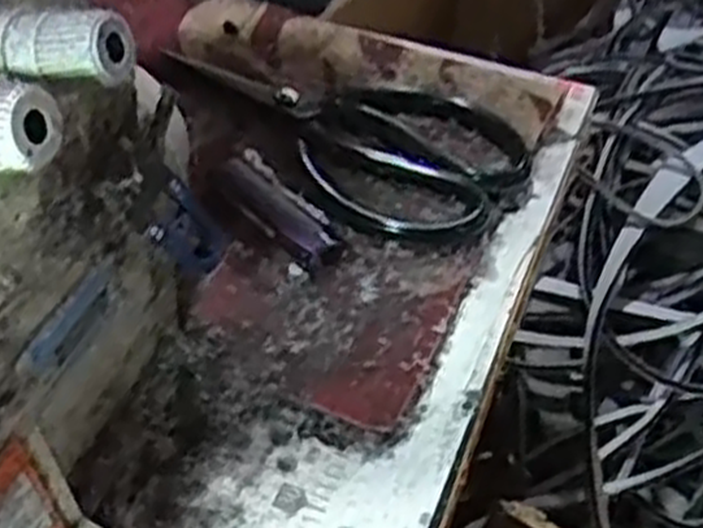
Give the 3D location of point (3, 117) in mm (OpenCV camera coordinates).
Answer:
(-70, -29, 199)

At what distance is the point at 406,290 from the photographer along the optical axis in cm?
44.6

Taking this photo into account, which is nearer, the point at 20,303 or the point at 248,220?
the point at 20,303

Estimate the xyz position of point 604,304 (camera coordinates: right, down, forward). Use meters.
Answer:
(0.179, 0.029, 0.716)

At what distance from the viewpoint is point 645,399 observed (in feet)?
2.34

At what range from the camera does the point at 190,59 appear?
55.8cm

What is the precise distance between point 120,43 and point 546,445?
553 millimetres

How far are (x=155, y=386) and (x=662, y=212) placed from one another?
1.449 ft

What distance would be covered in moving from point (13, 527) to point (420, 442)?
0.571 feet

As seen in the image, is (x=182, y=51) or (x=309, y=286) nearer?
(x=309, y=286)

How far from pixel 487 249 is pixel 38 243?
0.787 ft

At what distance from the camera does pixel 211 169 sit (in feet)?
1.60

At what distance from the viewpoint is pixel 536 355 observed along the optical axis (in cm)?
72.3

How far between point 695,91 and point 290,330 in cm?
48.1

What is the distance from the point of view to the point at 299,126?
1.697 ft

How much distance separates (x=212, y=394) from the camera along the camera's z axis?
0.40 meters

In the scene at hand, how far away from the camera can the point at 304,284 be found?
44.2cm

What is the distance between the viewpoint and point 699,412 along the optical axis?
0.71 m

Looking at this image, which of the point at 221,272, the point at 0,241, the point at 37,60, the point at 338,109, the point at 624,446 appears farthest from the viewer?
the point at 624,446

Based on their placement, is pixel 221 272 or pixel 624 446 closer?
pixel 221 272

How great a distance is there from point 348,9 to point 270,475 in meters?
0.74

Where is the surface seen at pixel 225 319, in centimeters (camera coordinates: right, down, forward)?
(-5.4, 2.4, 42.9)

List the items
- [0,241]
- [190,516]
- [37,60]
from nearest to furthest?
1. [37,60]
2. [0,241]
3. [190,516]
